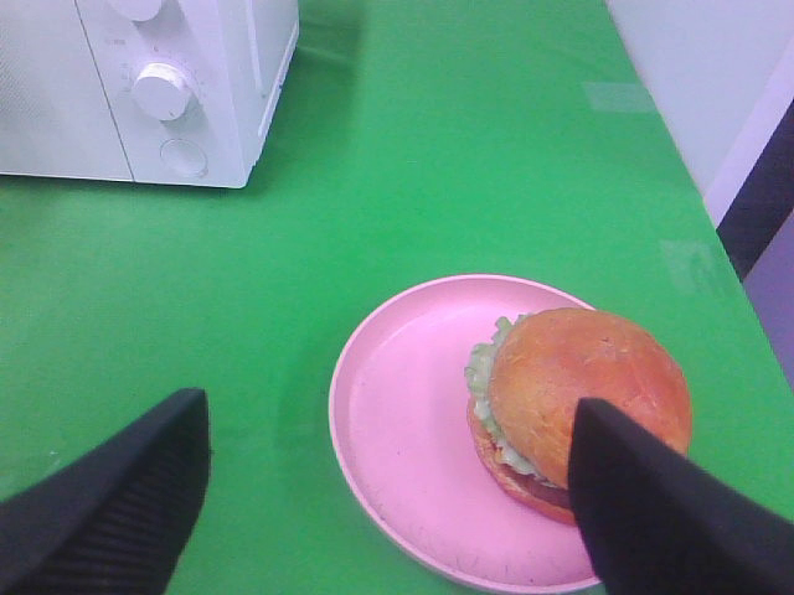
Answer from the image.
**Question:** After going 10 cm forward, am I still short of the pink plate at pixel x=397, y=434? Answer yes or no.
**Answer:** yes

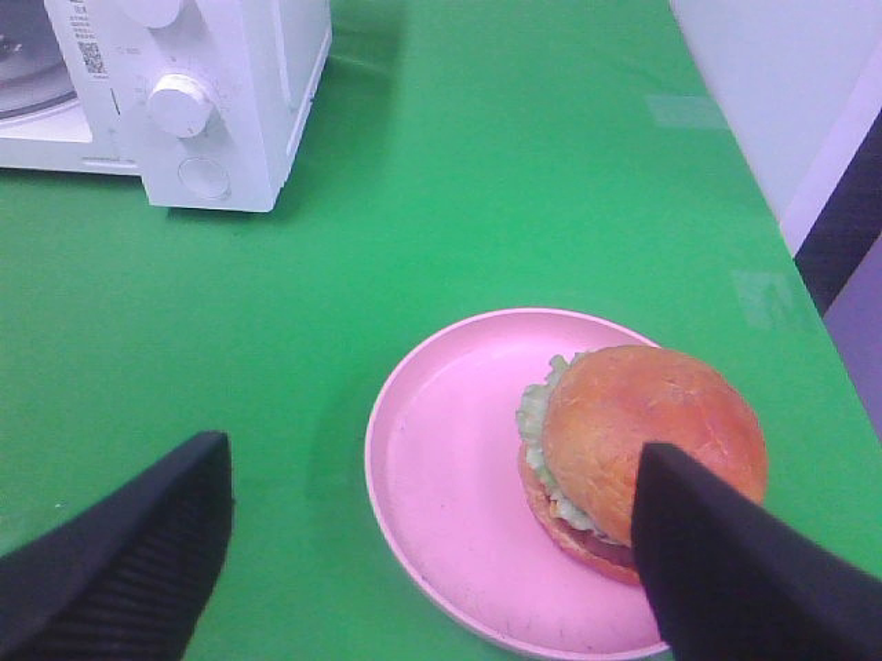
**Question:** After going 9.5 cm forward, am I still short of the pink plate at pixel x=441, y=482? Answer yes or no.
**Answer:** yes

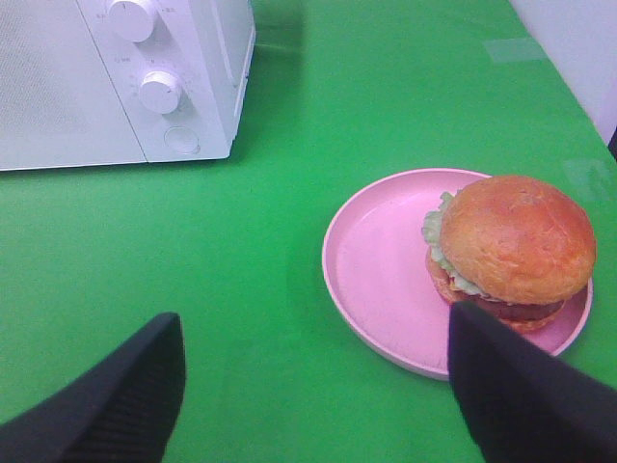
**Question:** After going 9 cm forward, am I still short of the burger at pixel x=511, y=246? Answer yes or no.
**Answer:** yes

